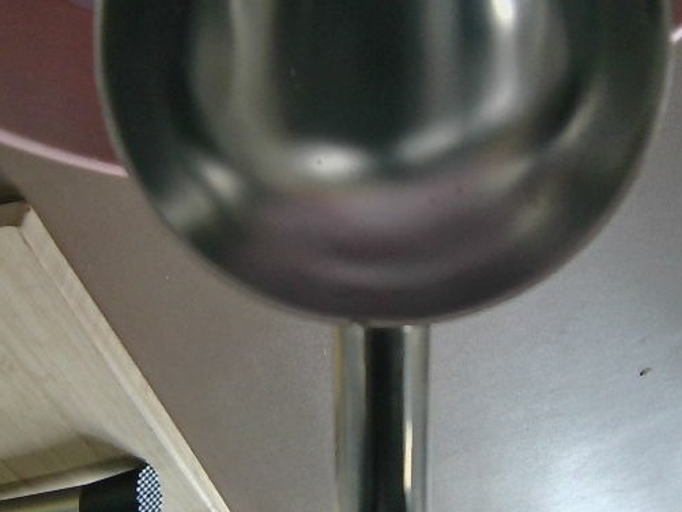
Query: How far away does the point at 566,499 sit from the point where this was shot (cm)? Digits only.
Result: 48
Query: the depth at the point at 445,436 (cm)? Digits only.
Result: 39
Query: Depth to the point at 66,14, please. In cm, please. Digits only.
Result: 15
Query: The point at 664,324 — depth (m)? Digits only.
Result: 0.34
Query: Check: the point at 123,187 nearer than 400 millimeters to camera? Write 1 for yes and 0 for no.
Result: 1
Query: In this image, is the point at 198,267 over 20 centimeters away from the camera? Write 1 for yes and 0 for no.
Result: 1
